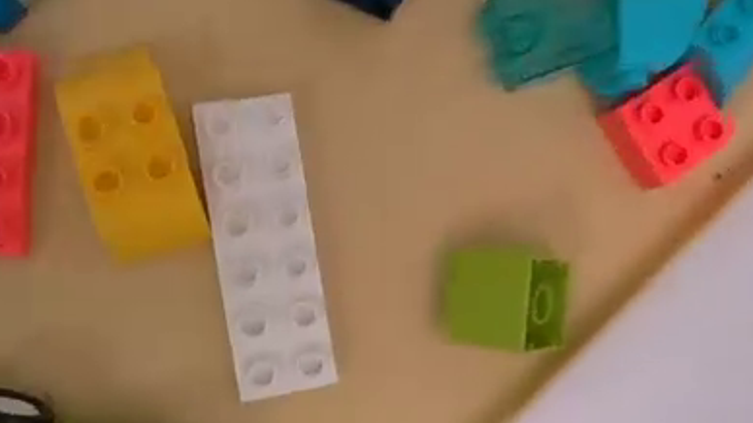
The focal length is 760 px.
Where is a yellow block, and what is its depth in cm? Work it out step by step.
Pixel: (117, 113)
Opposite edges: (78, 170), (180, 138)
Apparent span = √((180 − 78)² + (170 − 138)²) = 107 px
Real span ≈ 3.3 cm
Distance = focal length × real span ÷ apparent span = 760 × 3.3 ÷ 107 = 23.4 cm
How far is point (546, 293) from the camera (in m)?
0.255
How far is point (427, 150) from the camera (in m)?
0.276
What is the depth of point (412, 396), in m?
0.272
